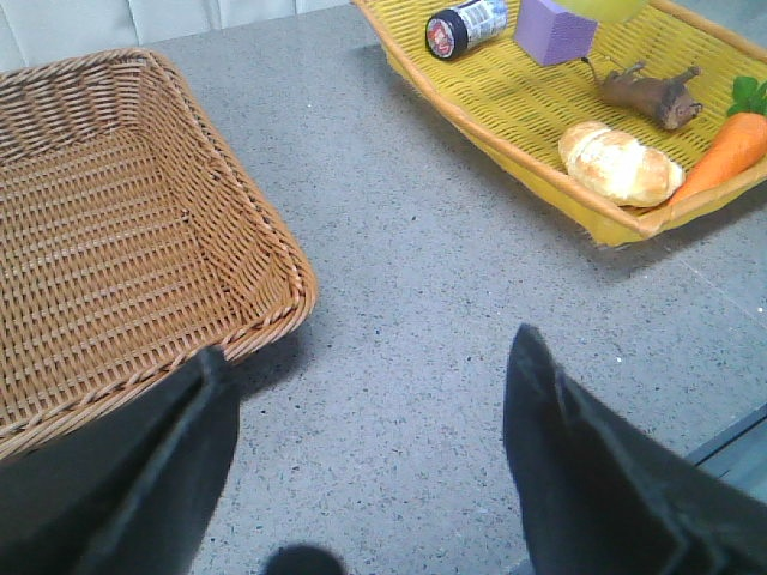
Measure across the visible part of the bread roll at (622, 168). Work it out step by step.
Real size ~ 9.2 cm
Endpoints: (562, 135), (669, 194)
Size in pixels = sqrt((669 - 562)**2 + (194 - 135)**2) = 122 px
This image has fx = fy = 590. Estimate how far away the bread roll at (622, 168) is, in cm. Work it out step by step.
Distance from the camera = focal length * real size / size in pixels = 590 * 9.2 / 122 = 44.5 cm
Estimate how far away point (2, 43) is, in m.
0.585
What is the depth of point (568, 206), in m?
0.415
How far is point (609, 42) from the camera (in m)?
0.635
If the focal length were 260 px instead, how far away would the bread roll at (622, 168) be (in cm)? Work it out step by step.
Distance from the camera = focal length * real size / size in pixels = 260 * 9.2 / 122 = 19.6 cm
